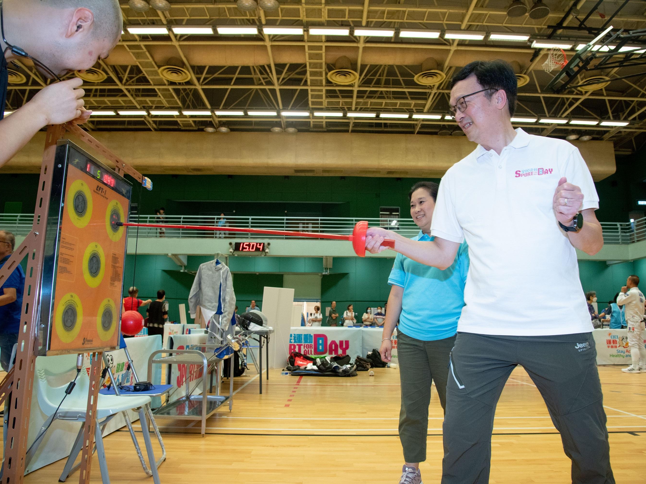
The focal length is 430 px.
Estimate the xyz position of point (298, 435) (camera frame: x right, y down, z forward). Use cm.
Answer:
(-22, 172, 385)

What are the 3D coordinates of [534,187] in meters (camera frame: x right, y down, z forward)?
(0.71, -0.18, 1.44)

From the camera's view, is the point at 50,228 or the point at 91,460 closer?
the point at 50,228

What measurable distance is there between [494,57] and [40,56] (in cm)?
1274

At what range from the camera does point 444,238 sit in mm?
1643

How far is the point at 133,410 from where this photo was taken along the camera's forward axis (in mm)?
2990

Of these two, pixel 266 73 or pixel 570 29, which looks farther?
pixel 266 73

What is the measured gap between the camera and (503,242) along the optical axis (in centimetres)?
143

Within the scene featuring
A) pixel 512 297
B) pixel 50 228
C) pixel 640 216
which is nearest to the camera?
pixel 512 297

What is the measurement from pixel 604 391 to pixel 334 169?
12.4m

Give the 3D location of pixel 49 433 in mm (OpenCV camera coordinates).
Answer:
(-1856, 1298, 2990)

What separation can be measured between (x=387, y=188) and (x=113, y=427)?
16.6 metres

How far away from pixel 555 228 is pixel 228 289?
4.64 metres

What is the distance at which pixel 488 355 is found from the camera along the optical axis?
1390mm

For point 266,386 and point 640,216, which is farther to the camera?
point 640,216

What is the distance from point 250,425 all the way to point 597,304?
1732 cm

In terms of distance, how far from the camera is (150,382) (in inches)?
144

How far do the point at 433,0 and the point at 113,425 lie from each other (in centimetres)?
1210

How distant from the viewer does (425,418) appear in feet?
8.15

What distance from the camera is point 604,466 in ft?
4.13

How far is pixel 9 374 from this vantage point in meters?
1.73

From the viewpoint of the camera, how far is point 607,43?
850 cm

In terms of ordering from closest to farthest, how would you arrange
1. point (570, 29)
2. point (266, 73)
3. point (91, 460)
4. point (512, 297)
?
point (512, 297)
point (91, 460)
point (570, 29)
point (266, 73)
